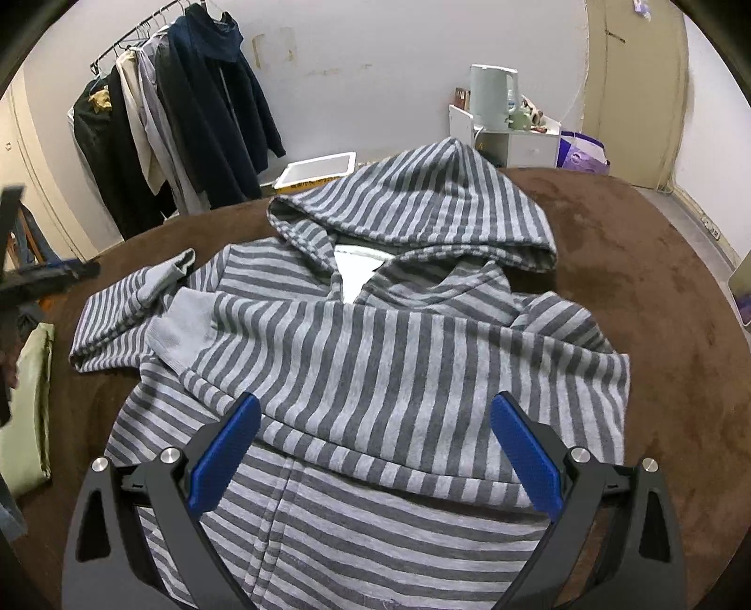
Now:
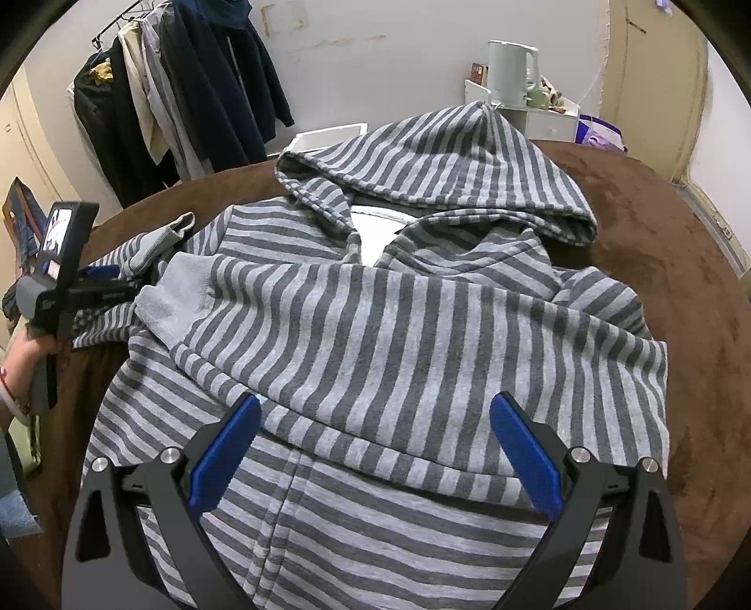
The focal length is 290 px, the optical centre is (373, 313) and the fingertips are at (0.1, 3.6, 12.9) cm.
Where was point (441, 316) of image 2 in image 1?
[409, 344]
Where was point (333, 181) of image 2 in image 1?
[319, 223]
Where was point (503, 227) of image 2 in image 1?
[468, 261]
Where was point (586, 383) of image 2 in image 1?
[542, 396]
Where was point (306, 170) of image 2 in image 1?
[295, 212]
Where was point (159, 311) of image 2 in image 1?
[167, 341]
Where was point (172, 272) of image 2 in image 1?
[178, 307]
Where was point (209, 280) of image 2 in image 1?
[212, 315]
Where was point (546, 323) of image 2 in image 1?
[503, 345]
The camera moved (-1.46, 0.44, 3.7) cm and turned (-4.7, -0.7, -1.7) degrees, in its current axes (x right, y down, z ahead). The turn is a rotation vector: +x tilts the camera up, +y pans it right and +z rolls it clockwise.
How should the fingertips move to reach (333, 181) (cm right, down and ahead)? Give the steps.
In image 1: (319, 223)
Lens distortion: too large to triangulate
Estimated depth ≈ 27.4 cm
Right of the camera ≈ -4.1 cm
Down from the camera ≈ -13.5 cm
From the fingertips = (right, down, depth) - fingertips = (-4.1, -13.5, 27.4) - (0.1, 3.6, 12.9) = (-4.2, -17.1, 14.5) cm
Between the fingers? no
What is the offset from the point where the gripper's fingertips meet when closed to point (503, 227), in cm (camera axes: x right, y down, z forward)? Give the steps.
In image 1: (468, 261)
Lens distortion: too large to triangulate
Estimated depth ≈ 21.6 cm
Right of the camera ≈ 10.8 cm
Down from the camera ≈ -7.1 cm
From the fingertips = (right, down, depth) - fingertips = (10.8, -7.1, 21.6) - (0.1, 3.6, 12.9) = (10.7, -10.7, 8.7) cm
Between the fingers? no
